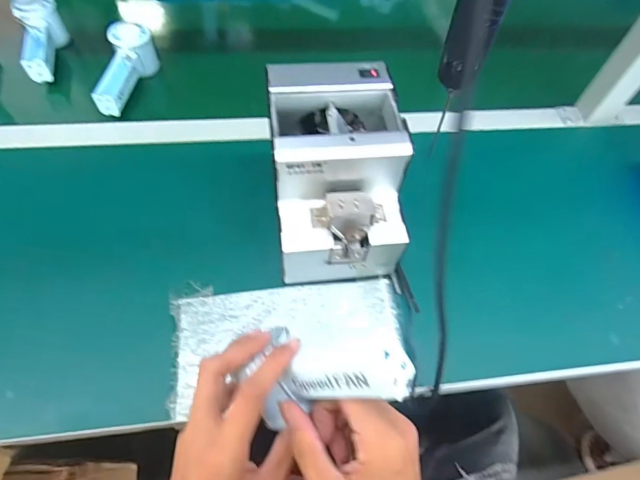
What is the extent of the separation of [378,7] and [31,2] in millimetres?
648

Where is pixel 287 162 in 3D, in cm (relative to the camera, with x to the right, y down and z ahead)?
(-2.8, -6.7, 32.9)

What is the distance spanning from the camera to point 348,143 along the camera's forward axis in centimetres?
33.7

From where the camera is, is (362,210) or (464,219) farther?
(464,219)

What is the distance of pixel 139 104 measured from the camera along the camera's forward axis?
608 mm

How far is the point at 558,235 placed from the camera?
60.1 centimetres

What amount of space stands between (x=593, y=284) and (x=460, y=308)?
0.671ft

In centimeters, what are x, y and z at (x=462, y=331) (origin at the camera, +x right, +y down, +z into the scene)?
(25.8, 16.5, 68.7)

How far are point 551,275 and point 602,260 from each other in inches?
2.85

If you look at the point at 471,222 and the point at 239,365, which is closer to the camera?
the point at 239,365

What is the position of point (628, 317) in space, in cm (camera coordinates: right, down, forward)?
(43.9, 11.0, 54.0)

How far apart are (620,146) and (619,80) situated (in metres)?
0.089

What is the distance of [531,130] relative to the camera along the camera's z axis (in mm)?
610

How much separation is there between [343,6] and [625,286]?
0.715 metres

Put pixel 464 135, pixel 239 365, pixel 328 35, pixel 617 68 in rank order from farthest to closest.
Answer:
1. pixel 328 35
2. pixel 464 135
3. pixel 617 68
4. pixel 239 365

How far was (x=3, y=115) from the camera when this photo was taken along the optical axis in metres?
0.573

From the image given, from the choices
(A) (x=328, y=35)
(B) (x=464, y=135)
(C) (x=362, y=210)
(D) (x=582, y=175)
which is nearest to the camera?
(C) (x=362, y=210)

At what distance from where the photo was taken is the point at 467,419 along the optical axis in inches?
24.79

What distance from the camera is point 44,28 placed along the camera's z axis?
572mm

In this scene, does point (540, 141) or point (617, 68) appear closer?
point (617, 68)

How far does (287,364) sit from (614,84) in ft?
1.923

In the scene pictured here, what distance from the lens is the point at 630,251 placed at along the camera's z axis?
0.533 m

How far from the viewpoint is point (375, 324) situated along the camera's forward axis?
40.1 centimetres
